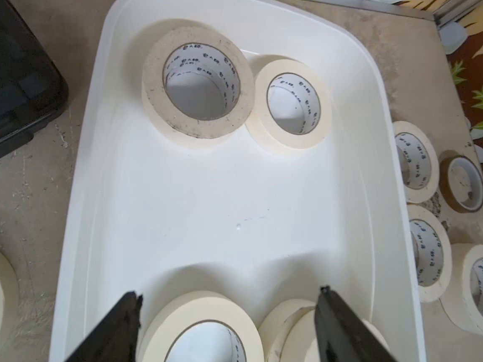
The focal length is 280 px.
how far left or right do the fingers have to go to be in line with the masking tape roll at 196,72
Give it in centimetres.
left: 4.8 centimeters
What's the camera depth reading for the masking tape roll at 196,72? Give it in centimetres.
36.1 centimeters
